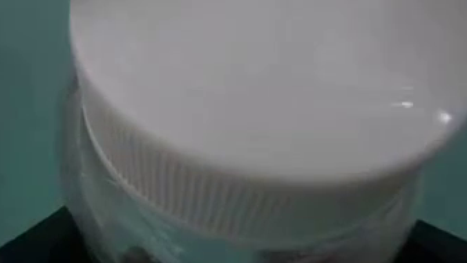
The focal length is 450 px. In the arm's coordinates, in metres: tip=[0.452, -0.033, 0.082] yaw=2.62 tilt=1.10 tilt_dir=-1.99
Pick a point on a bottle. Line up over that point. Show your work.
Bottle: pixel (257, 122)
Going straight down, the gripper lands at: (226, 218)
Gap right in the image ≈ 0.009 m
Gap up in the image ≈ -0.026 m (measured parallel to the ground, though from here the point appears above the landing spot)
Image right, in the arm's axes = (cos(yaw), sin(yaw)) = (cos(2.62), sin(2.62)) = (-0.867, 0.498)
Image up, in the arm's axes = (-sin(yaw), cos(yaw)) = (-0.498, -0.867)
Move = gap right · image right + gap up · image up = 0.009 · (-0.867, 0.498) + (-0.026) · (-0.498, -0.867) = (0.005, 0.027) m
Goal = tip + move = (0.452, -0.033) + (0.005, 0.027) = (0.457, -0.006) m
Length of the move = √(0.005² + 0.027²) = 0.027 m
Already lined up (within 0.02 m)? 0.027 ≥ 0.02, so no
